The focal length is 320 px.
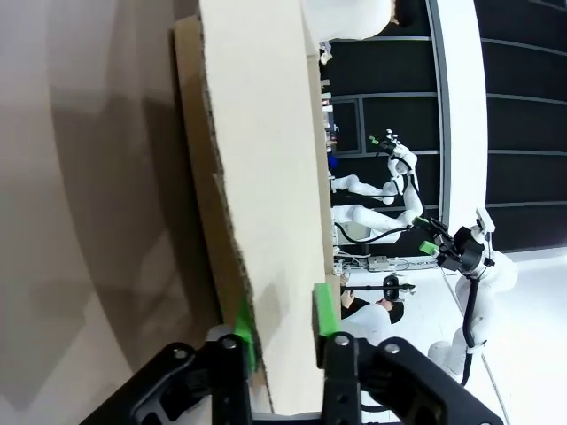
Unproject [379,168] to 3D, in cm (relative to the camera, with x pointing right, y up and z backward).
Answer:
(152.6, 77.3, -491.7)

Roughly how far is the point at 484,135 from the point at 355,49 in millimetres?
2287

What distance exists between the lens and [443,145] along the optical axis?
4.365 m

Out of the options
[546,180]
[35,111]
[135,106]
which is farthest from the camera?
[546,180]

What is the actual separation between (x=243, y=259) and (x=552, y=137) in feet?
19.057

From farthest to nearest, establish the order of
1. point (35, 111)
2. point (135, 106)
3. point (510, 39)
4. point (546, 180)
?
point (546, 180) → point (510, 39) → point (135, 106) → point (35, 111)

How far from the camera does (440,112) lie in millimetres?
4190

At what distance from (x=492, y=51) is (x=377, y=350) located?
16.971 feet

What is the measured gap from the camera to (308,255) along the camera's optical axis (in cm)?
20.6

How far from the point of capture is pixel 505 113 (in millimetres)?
3829

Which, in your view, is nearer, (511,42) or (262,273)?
(262,273)

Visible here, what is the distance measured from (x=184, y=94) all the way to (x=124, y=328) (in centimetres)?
15.8

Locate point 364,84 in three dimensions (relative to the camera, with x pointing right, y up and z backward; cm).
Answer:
(117.9, 193.2, -431.1)

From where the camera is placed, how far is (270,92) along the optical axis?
14.2 cm

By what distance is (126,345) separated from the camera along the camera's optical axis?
153 millimetres

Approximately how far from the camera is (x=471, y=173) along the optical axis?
4.285m

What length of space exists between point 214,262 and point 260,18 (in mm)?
178

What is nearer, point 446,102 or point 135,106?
point 135,106

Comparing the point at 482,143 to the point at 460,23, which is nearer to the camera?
the point at 460,23

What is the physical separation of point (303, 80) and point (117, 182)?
128 millimetres

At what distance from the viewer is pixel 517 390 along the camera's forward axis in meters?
2.466

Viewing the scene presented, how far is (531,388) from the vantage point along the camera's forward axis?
2404 millimetres

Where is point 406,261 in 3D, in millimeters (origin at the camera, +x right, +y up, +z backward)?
(2138, -772, -5297)
